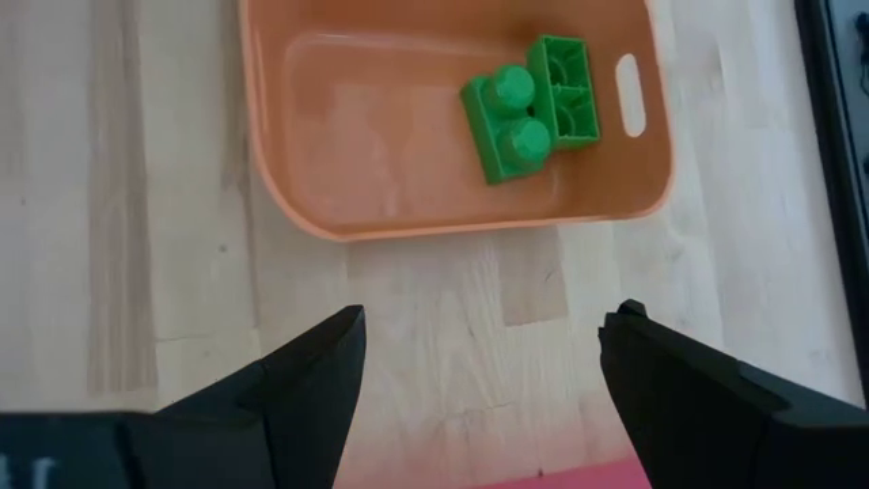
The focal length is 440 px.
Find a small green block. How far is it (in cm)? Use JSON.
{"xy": [511, 136], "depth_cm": 24.4}
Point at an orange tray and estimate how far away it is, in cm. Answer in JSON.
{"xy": [360, 67], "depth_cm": 25.4}
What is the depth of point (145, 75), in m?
0.217
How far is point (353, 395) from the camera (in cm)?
9.5
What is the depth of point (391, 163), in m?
0.254
